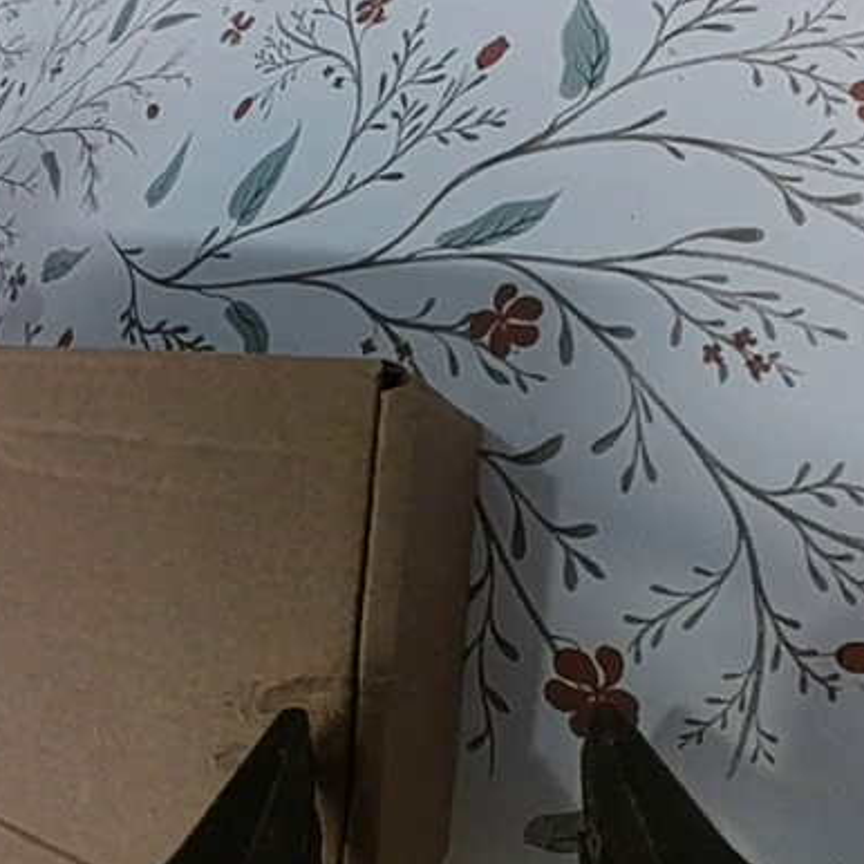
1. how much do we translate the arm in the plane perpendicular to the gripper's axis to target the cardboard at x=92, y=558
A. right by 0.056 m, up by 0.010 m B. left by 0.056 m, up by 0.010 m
B. left by 0.056 m, up by 0.010 m
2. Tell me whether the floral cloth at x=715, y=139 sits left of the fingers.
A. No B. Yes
A. No
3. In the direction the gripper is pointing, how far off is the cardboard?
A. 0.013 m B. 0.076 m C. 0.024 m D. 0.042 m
C. 0.024 m
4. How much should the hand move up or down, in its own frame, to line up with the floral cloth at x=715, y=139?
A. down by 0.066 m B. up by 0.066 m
B. up by 0.066 m
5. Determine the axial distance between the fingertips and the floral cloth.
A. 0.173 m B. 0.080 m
B. 0.080 m
